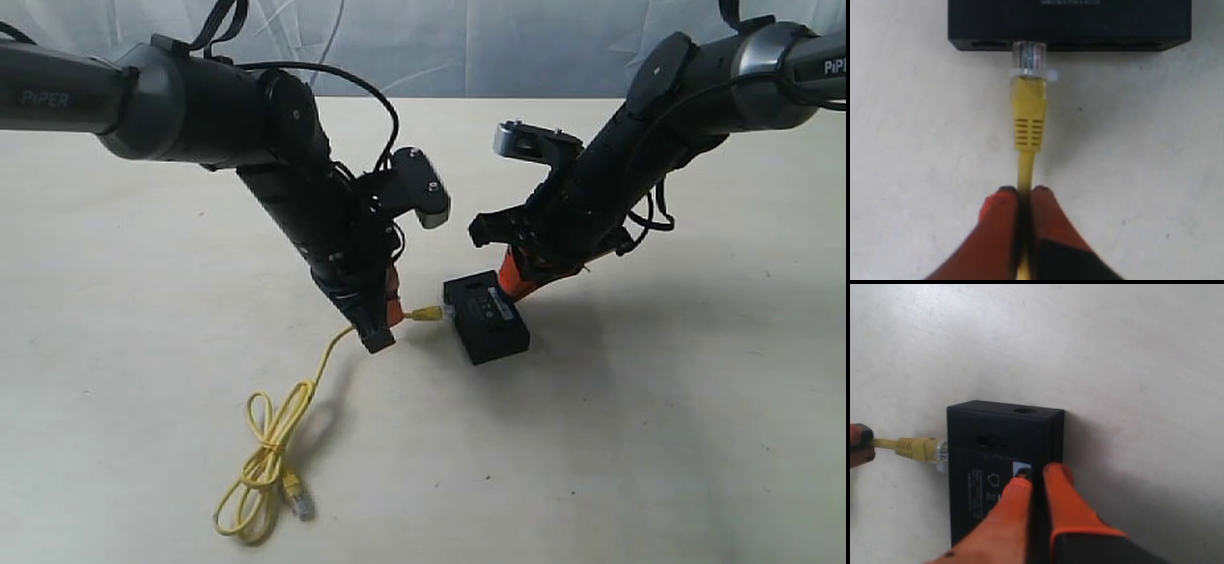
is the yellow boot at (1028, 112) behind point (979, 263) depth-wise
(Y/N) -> Y
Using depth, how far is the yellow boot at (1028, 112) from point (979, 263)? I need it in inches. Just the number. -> 2
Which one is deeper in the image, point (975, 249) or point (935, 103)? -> point (935, 103)
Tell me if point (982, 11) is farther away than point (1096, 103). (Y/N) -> N
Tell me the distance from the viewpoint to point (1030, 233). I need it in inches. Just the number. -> 4
